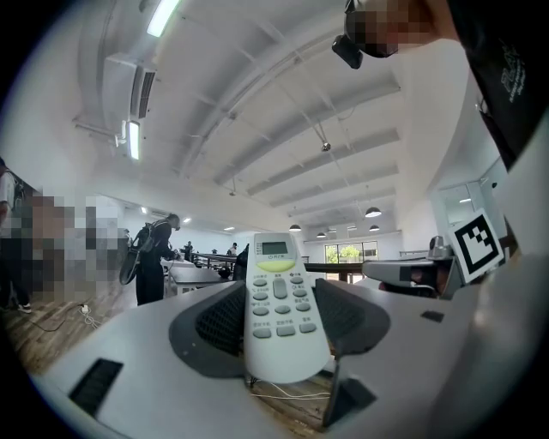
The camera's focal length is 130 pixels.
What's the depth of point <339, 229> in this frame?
Depth: 6.99 m.
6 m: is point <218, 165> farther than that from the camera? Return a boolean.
false
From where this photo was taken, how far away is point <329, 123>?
Depth: 2.25 m.
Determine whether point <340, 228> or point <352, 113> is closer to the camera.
Point <352, 113>, by the look of it.
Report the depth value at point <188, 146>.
I'd say 2.66 m.
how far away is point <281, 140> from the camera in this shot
That's 2.78 m.
